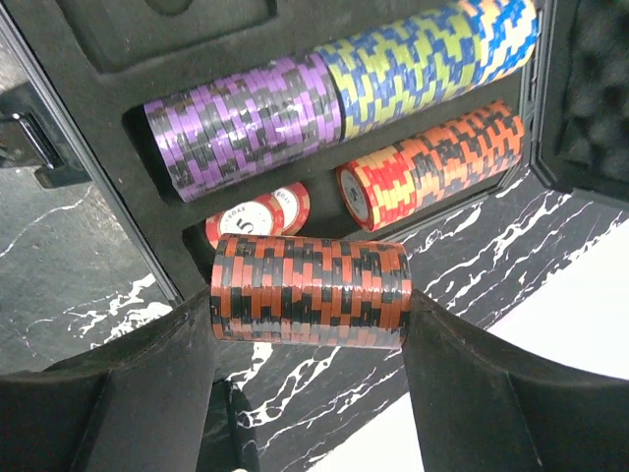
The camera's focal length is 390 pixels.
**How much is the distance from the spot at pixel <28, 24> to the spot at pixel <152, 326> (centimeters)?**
~9.8 centimeters

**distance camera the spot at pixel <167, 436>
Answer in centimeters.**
~8.6 centimeters

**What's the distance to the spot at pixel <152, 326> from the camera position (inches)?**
~3.8 inches

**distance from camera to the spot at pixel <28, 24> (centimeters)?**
~11.4 centimeters

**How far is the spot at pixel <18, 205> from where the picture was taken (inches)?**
~7.2 inches

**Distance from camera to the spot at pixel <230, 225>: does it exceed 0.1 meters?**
yes

